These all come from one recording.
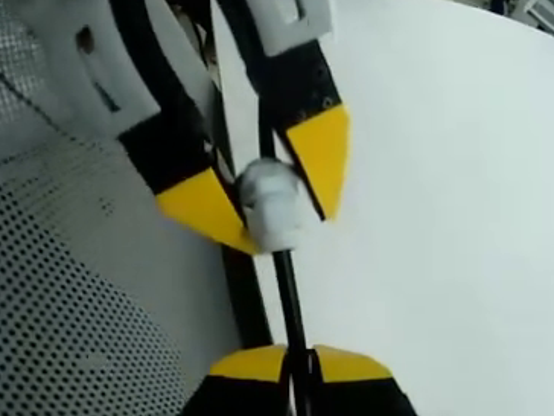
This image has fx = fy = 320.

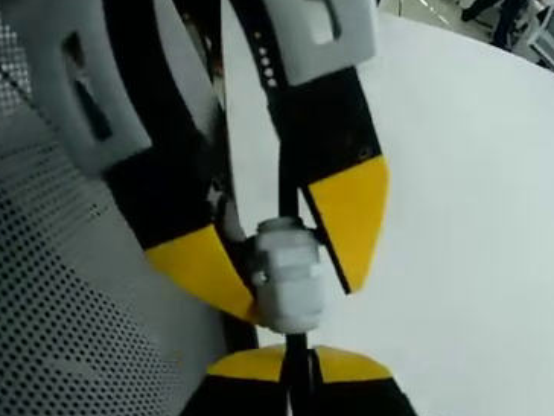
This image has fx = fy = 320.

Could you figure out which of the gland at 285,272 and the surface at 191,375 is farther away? the surface at 191,375
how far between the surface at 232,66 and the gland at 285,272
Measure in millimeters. roughly 329 mm
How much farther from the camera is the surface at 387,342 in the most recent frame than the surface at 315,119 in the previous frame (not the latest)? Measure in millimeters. 119 mm
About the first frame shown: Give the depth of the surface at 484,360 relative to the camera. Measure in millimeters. roughly 189 mm
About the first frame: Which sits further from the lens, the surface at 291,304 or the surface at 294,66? the surface at 291,304
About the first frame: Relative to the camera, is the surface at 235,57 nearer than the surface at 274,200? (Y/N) N
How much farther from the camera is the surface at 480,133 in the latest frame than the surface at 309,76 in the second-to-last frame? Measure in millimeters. 286 mm
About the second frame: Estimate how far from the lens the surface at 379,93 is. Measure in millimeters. roughly 366 mm
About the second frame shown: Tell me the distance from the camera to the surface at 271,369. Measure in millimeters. roughly 84 mm
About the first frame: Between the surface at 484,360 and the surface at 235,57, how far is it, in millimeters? roughly 377 mm
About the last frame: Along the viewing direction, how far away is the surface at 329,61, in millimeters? roughly 60 mm
